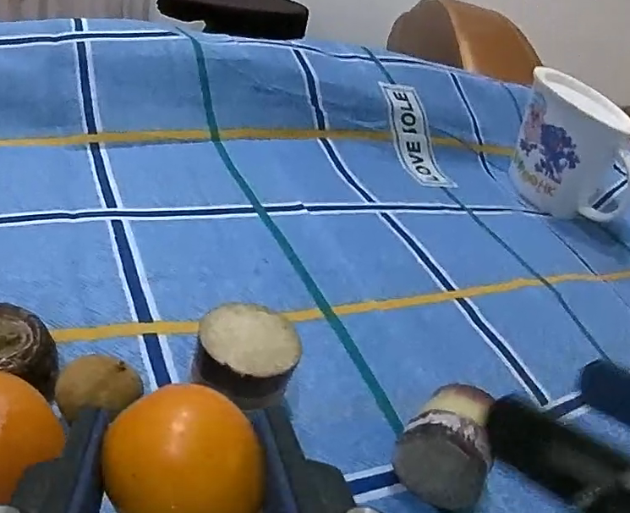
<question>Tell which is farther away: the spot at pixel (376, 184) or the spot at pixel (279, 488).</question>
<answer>The spot at pixel (376, 184) sits farther back.</answer>
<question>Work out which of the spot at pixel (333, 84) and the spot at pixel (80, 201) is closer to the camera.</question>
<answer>Should be the spot at pixel (80, 201).</answer>
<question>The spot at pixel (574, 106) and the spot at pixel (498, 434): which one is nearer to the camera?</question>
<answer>The spot at pixel (498, 434), I think.</answer>
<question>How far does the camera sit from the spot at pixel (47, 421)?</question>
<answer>It's roughly 11.7 centimeters from the lens.</answer>
